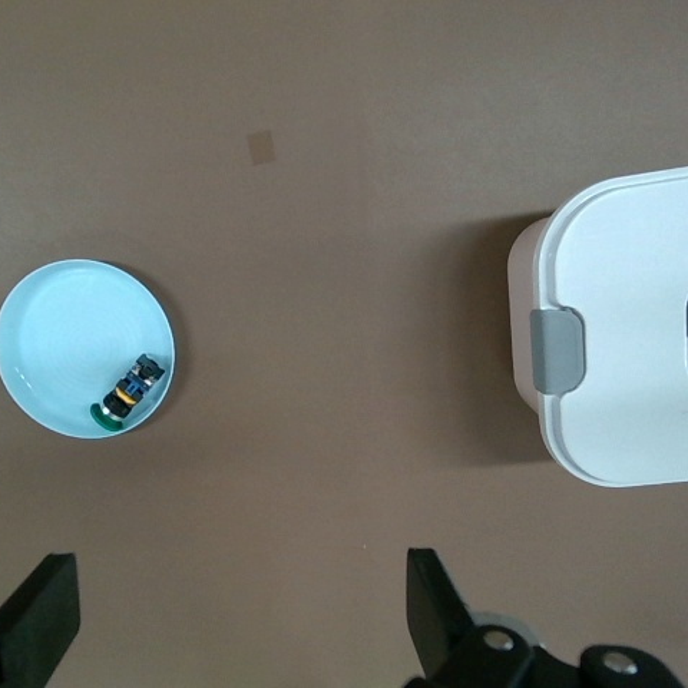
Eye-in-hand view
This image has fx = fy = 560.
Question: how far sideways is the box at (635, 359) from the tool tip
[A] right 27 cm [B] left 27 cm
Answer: A

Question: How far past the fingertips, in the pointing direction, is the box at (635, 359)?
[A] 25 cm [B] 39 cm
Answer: A

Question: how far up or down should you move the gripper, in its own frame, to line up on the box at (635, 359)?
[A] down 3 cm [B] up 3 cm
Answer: B

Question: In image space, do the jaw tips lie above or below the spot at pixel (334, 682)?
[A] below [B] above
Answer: B

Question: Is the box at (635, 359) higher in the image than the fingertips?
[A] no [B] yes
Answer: B

